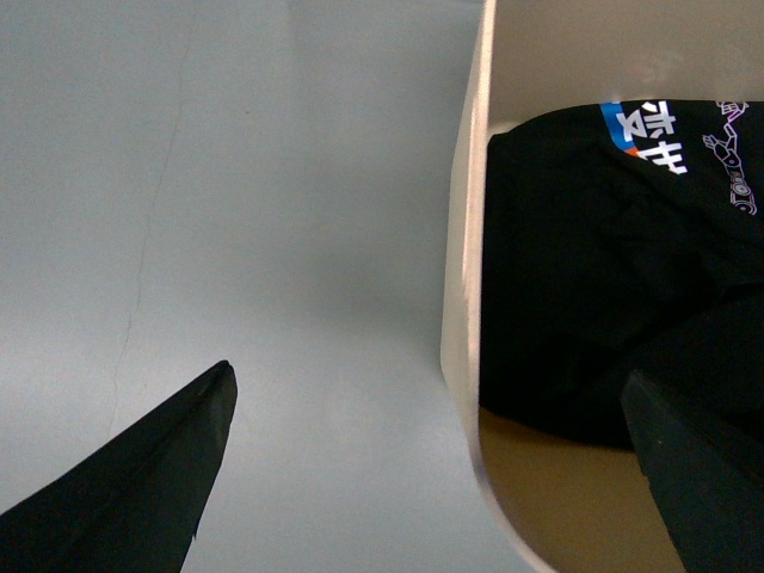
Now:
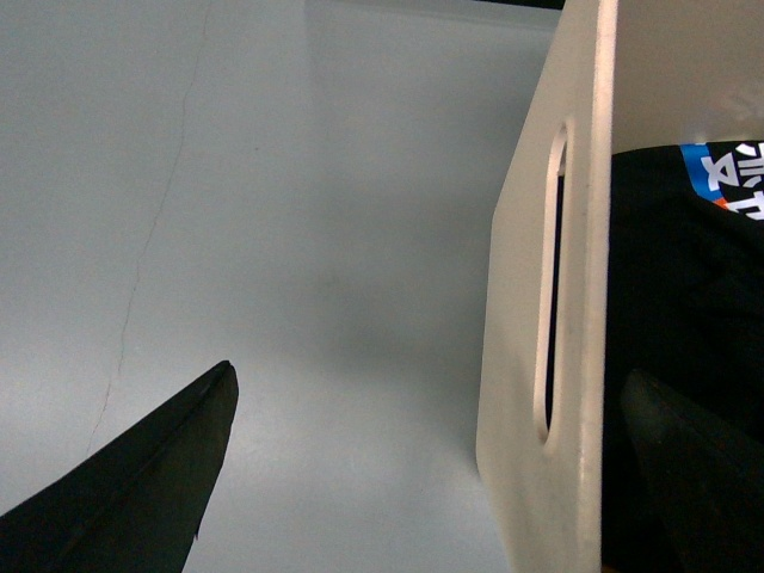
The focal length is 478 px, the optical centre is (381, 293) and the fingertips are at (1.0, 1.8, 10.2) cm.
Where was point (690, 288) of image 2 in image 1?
[606, 219]
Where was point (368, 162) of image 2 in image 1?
[346, 130]
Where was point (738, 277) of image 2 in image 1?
[643, 210]
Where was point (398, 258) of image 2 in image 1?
[375, 216]
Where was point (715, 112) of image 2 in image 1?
[628, 77]
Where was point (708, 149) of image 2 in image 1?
[621, 107]
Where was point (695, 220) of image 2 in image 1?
[610, 165]
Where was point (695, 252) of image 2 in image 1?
[610, 190]
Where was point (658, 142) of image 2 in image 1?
[584, 101]
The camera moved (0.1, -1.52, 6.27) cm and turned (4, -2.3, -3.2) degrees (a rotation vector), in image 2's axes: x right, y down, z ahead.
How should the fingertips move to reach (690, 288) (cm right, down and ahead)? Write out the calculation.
Match in image 1: (606, 219)
Lens distortion: small
Corrected for the turn = (606, 219) rotated by (-4, 2.3, 3.2) degrees = (631, 265)
Parallax in x = 631 - 690 = -59 px
Pixels from centre = 631 - 381 = 250 px
Depth = (focal length × move right - pixels from centre × move ahead) / parallax = (478 × 0.1 - 250 × 6.27) / (-59) = (47.8 - 1567.5) / (-59) = -1519.7 / (-59) = 25.8 cm
Right of the camera ≈ 16.9 cm
Down from the camera ≈ -0.3 cm
Offset = (right, down, depth) - fingertips = (16.9, -0.3, 25.8) - (1.0, 1.8, 10.2) = (15.9, -2.1, 15.6) cm
Between the fingers? no
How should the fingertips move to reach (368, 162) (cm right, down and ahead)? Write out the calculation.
Match in image 1: (346, 130)
Lens distortion: small
Corrected for the turn = (346, 130) rotated by (-4, 2.3, 3.2) degrees = (374, 166)
Parallax in x = 374 - 368 = 6 px, too small to triangulate
Estimated depth ≈ 33.4 cm
Right of the camera = (x - centre x) × depth / focal length = (368 - 381) × 33.4 / 478 = -0.9 cm
Down from the camera = (y - centre y) × depth / focal length = (162 - 293) × 33.4 / 478 = -9.2 cm
Offset = (right, down, depth) - fingertips = (-0.9, -9.2, 33.4) - (1.0, 1.8, 10.2) = (-1.9, -11.0, 23.2) cm
Between the fingers? no
